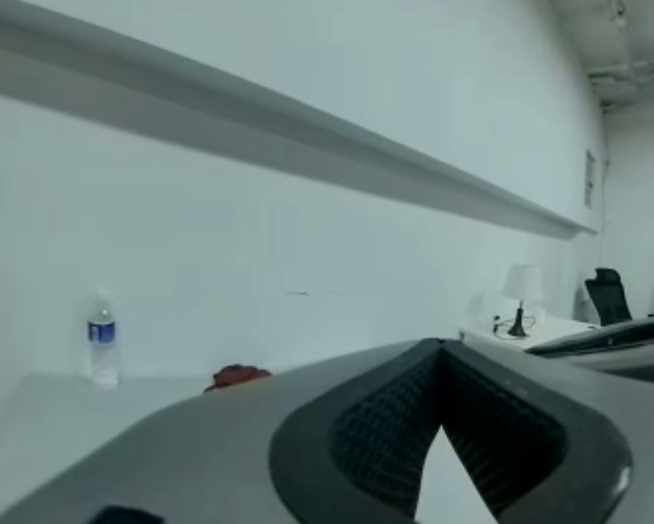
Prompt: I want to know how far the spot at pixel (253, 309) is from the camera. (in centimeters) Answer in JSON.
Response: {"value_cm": 81.5}

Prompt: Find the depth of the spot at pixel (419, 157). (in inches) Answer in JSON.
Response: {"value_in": 33.1}

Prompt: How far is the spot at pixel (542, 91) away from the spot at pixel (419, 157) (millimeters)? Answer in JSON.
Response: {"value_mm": 1107}

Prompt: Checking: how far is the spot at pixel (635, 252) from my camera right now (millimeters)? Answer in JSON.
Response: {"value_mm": 1944}

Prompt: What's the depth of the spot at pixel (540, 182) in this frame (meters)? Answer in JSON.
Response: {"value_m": 1.259}

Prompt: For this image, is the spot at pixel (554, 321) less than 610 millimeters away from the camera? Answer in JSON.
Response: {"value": false}

